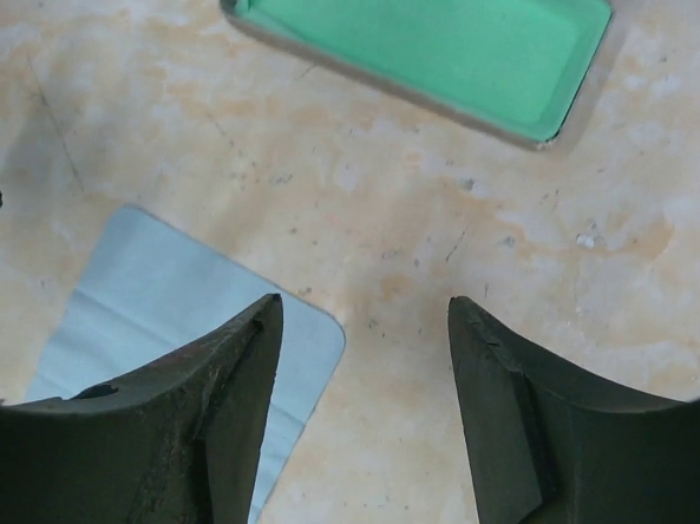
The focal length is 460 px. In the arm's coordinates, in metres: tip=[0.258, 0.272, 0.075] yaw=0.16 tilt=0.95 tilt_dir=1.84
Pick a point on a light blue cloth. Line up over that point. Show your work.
Light blue cloth: pixel (154, 290)
Spot straight below the gripper: (388, 299)
Offset right in the picture ≈ -0.116 m
Offset up in the picture ≈ 0.003 m
Picture right, in the arm's axes = (cos(yaw), sin(yaw)) = (cos(0.16), sin(0.16)) = (0.987, 0.159)
Picture up, in the arm's axes = (-sin(yaw), cos(yaw)) = (-0.159, 0.987)
Move = offset right * picture right + offset up * picture up = -0.116 * (0.987, 0.159) + 0.003 * (-0.159, 0.987) = (-0.115, -0.015) m
New position = tip + move = (0.258, 0.272) + (-0.115, -0.015) = (0.143, 0.257) m
Distance to move = sqrt((-0.115)^2 + (-0.015)^2) = 0.116 m
Lined up already (within 0.02 m)? 0.116 >= 0.02, so no
